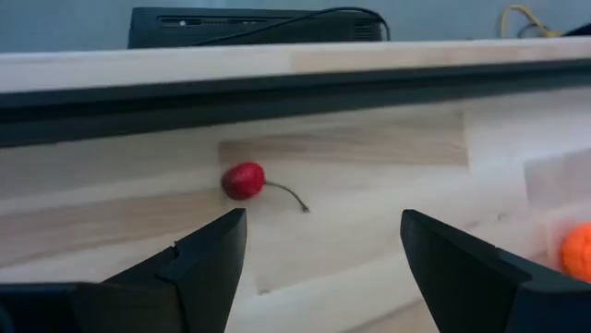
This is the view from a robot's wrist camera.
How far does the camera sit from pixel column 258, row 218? The depth is 16.9 centimeters.
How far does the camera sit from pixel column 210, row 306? The depth is 7.3 centimeters.
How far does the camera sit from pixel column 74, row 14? The depth is 14.4 centimeters.
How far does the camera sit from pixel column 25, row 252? The depth is 13.6 centimeters.
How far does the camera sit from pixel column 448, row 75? The depth is 19.1 centimeters.
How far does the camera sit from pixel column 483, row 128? The depth is 22.1 centimeters.
